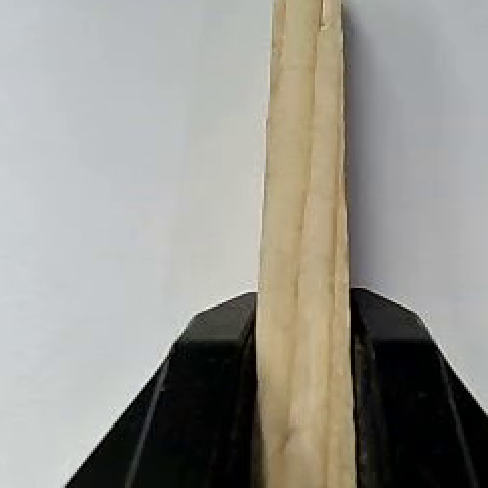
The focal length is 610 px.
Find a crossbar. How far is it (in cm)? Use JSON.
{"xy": [305, 132], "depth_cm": 9.5}
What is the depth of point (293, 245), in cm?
8.5
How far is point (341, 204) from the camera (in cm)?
9.0
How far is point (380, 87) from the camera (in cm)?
13.3
